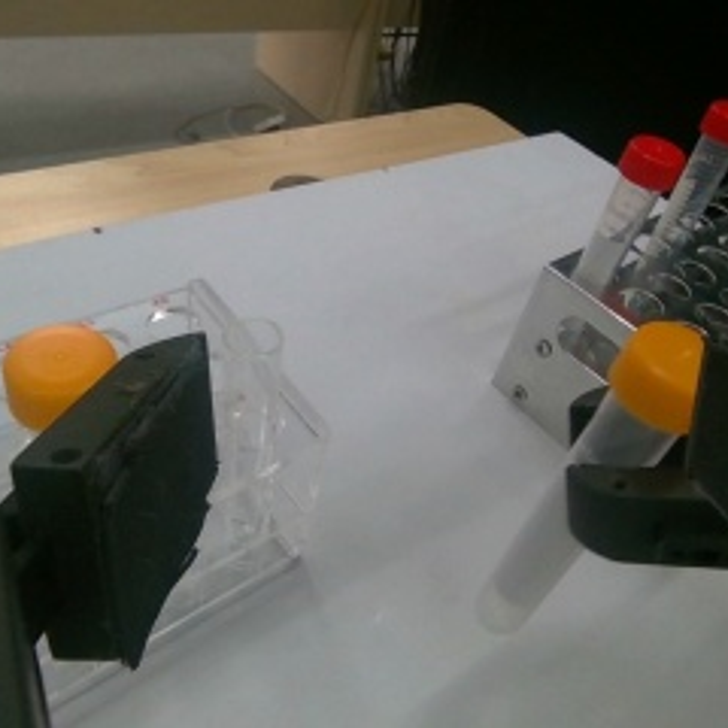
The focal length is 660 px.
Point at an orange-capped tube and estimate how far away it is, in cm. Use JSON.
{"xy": [62, 356], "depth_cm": 12.7}
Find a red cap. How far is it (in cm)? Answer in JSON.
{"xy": [650, 165], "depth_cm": 23.2}
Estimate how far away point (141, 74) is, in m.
2.055
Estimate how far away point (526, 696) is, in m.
0.221
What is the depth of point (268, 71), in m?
2.210
